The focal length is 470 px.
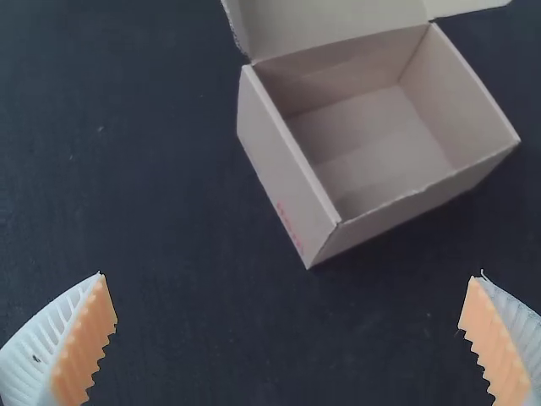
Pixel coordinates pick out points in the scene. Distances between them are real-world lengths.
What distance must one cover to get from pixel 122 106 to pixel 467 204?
316 millimetres

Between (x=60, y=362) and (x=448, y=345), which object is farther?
(x=448, y=345)

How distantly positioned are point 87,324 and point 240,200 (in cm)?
25.5

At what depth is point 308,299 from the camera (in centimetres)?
33.7

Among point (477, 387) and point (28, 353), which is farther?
point (477, 387)

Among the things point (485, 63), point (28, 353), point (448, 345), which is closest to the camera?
point (28, 353)

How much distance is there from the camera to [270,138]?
0.997 feet

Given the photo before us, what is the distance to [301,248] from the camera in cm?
33.7

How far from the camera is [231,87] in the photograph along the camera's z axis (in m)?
0.397

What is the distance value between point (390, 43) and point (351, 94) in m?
0.066

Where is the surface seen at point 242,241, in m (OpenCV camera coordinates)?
(-0.037, 0.022, 0.345)

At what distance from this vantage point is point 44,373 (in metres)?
0.083

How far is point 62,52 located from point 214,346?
1.037 feet

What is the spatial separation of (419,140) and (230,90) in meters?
0.175

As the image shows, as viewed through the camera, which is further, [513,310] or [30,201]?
[30,201]

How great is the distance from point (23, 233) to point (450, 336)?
353 mm

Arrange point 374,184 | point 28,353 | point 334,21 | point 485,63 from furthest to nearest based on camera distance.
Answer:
point 485,63
point 374,184
point 334,21
point 28,353

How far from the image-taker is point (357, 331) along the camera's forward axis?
1.092ft

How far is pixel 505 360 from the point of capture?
9.5 cm

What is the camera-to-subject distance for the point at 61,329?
9.8cm

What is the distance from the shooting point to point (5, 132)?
0.344 m

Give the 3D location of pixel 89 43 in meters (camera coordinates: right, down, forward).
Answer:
(-0.201, -0.167, 0.394)

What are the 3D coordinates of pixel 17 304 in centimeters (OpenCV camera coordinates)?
(-21.2, 7.2, 29.3)
